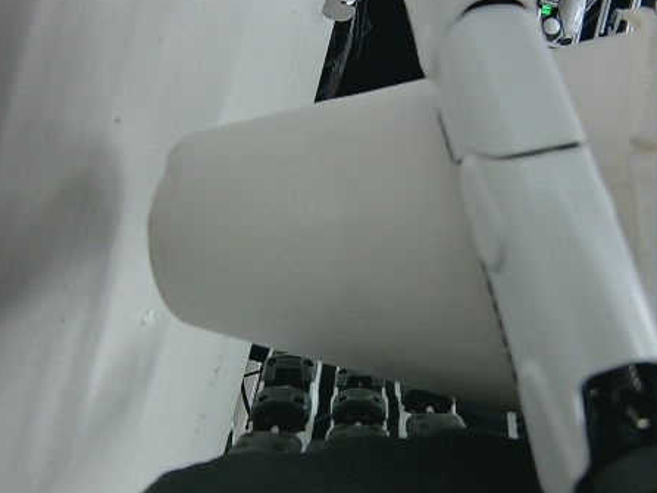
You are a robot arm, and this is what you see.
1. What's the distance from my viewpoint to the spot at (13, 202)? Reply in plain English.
Seen from the camera, the spot at (13, 202) lies at a depth of 6.0 inches.
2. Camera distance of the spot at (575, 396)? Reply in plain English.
The image puts the spot at (575, 396) at a depth of 2.7 inches.
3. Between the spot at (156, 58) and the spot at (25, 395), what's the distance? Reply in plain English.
Taking depth into account, the spot at (156, 58) and the spot at (25, 395) are 4.0 inches apart.
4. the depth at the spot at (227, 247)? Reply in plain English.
From the lens, the spot at (227, 247) is about 5.3 inches away.
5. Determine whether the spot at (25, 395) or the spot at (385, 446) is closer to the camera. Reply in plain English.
Of the spot at (25, 395) and the spot at (385, 446), nearest the camera position is the spot at (385, 446).
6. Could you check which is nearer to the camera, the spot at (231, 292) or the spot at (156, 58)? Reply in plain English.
Of the spot at (231, 292) and the spot at (156, 58), the camera is closer to the spot at (231, 292).
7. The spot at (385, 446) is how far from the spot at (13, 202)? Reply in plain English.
The distance from the spot at (13, 202) to the spot at (385, 446) is 4.0 inches.
